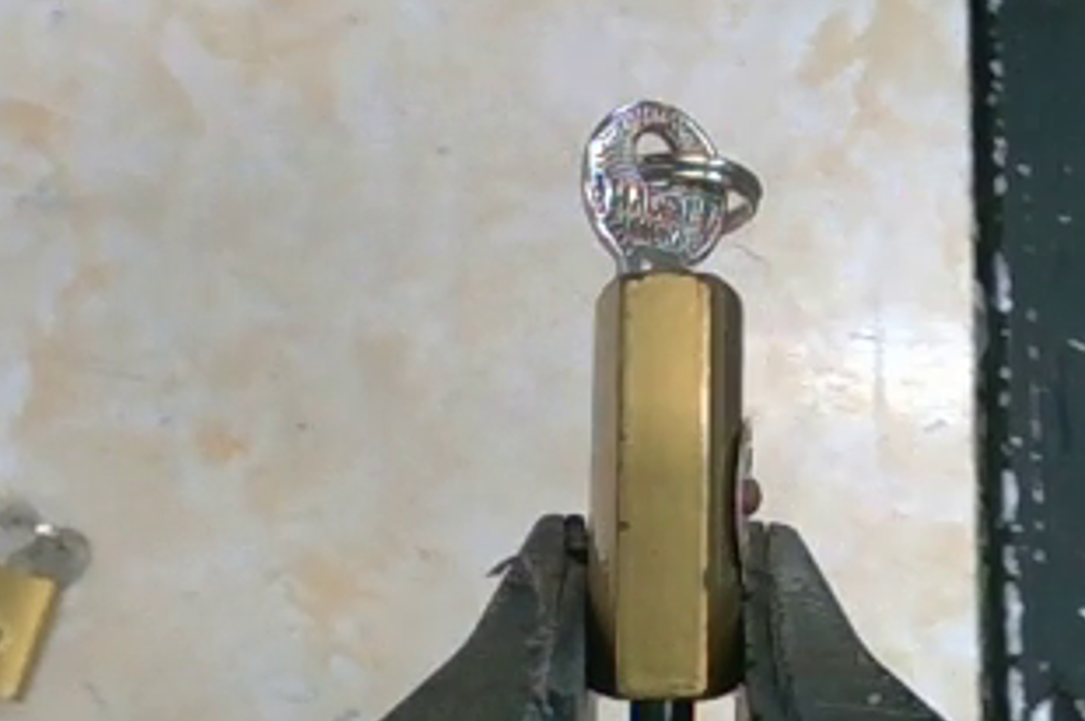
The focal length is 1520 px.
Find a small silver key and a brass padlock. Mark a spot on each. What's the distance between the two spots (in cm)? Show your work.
Small silver key: pixel (656, 197), depth ~ 12.9 cm
Brass padlock: pixel (663, 484), depth ~ 11.4 cm
Difference in the image plane ~ 2.3 cm
Depth difference = 12.9 - 11.4 = 1.5 cm
Distance = sqrt(difference in the image plane**2 + depth difference**2) = sqrt(2.3**2 + 1.5**2) = 2.7 cm
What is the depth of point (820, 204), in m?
0.45
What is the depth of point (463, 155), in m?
0.44
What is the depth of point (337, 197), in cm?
43.2
